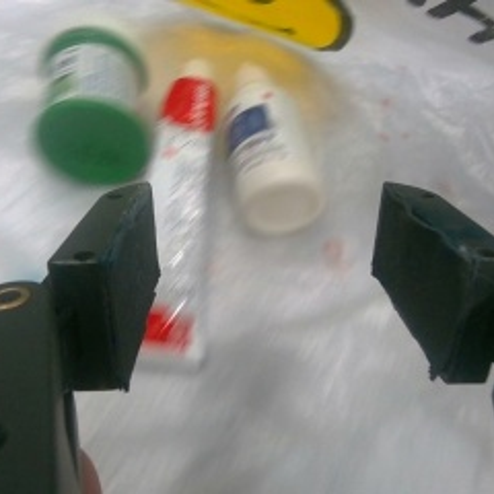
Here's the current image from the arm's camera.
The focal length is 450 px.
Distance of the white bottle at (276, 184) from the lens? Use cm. 16.5
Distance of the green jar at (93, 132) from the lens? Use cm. 15.3
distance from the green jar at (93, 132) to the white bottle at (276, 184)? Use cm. 6.7
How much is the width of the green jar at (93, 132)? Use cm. 2.9
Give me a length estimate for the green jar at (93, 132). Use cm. 5.7
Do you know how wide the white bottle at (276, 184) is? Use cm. 3.2
